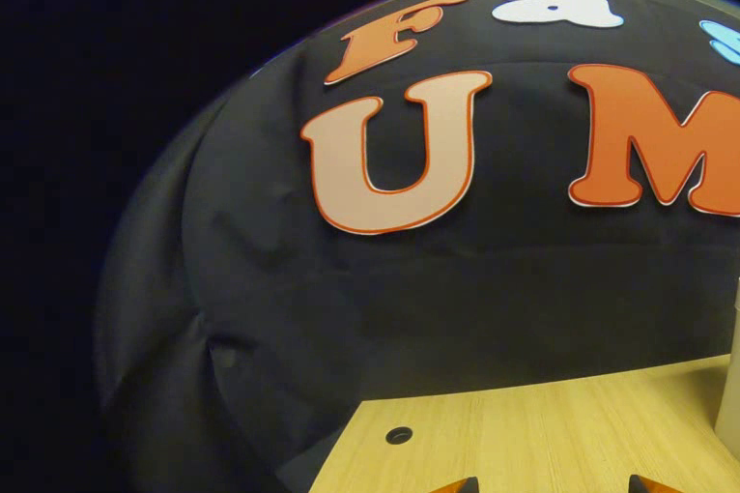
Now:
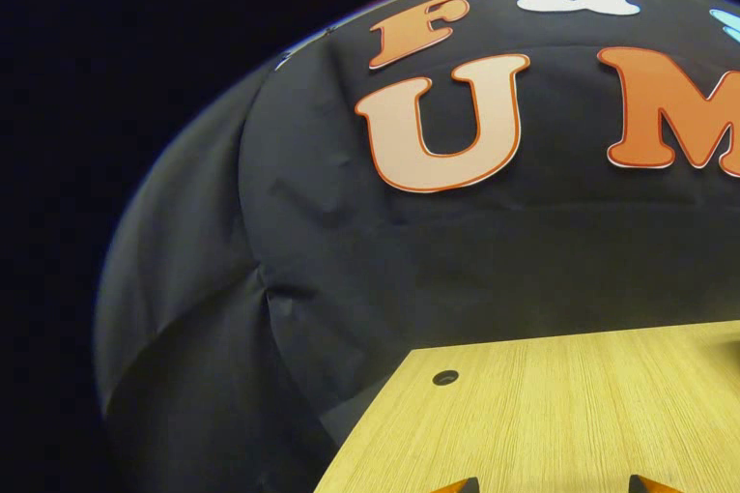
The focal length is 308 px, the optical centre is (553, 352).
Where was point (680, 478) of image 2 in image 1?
out of view
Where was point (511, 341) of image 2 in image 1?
[464, 393]
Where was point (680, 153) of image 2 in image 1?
[648, 188]
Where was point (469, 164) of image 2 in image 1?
[417, 203]
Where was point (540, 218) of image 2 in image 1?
[492, 264]
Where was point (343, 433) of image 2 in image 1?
[303, 488]
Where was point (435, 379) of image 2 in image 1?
[388, 436]
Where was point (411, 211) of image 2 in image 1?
[353, 255]
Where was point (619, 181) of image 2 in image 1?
[580, 221]
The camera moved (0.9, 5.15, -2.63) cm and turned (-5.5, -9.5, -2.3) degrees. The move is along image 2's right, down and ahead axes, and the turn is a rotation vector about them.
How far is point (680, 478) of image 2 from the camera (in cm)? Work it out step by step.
In image 1: out of view, so can't triangulate
Depth ≈ 27.3 cm
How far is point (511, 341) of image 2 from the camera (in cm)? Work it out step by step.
In image 1: (464, 393)
Lens distortion: too large to triangulate
Depth ≈ 60.1 cm
